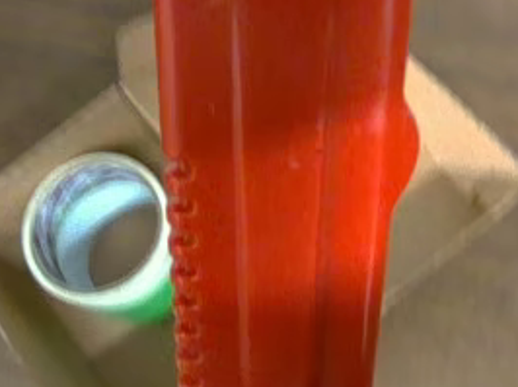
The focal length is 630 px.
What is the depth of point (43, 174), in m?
0.376
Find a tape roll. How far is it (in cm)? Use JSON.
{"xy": [100, 187], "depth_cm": 40.9}
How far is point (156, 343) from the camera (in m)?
0.423
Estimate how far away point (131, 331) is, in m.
0.428
